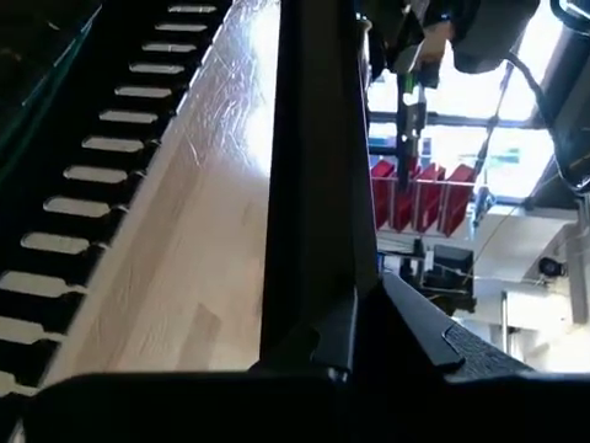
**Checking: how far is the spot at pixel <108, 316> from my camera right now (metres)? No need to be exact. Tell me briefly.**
0.2 meters, roughly.

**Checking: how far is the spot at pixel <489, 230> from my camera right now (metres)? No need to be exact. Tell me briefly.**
3.8 meters, roughly.

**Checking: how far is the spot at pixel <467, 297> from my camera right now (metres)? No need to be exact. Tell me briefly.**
3.3 meters, roughly.

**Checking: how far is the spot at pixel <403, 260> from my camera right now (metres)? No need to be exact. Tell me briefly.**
3.5 meters, roughly.

